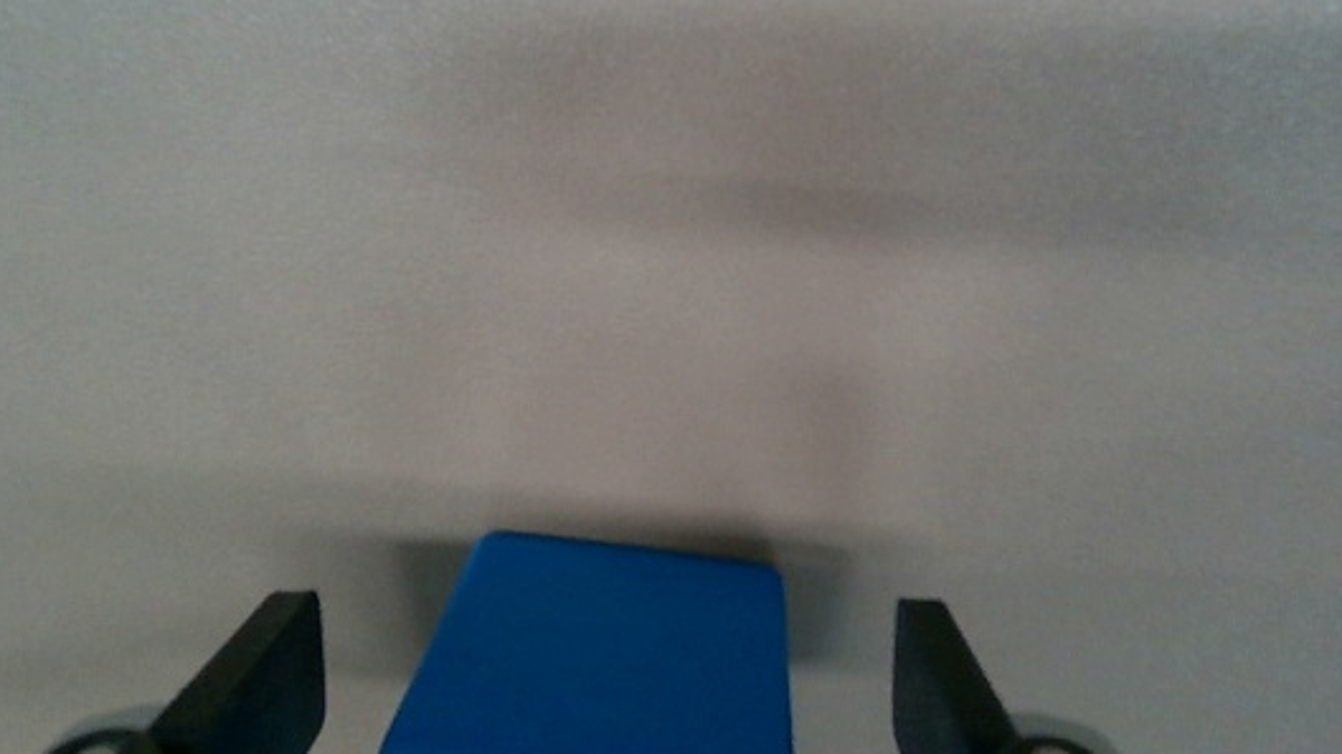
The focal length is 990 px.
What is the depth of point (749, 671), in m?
0.135
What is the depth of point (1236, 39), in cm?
13.1
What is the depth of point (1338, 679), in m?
0.159
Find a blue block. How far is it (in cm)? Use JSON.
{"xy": [594, 712], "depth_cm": 12.5}
